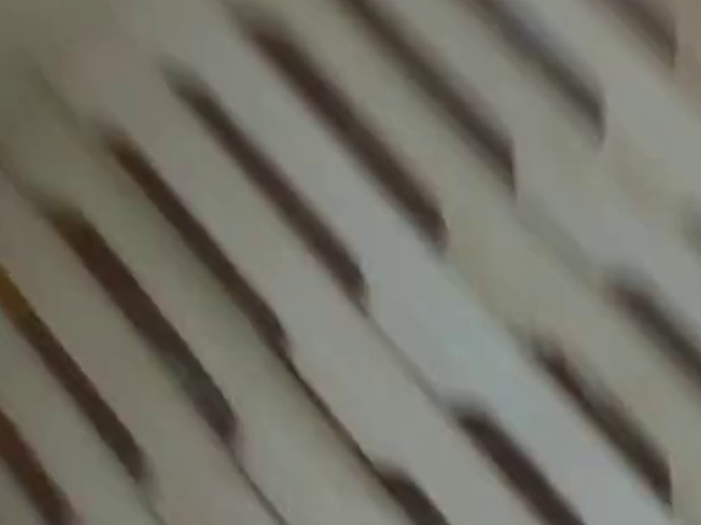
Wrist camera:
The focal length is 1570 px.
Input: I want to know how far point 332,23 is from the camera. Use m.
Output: About 0.234 m
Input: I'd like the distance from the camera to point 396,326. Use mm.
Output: About 217 mm
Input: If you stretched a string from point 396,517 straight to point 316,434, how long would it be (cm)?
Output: About 1.7 cm
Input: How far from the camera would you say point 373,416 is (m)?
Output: About 0.215 m
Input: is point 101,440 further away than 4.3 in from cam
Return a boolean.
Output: True
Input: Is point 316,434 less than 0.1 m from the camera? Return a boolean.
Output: False
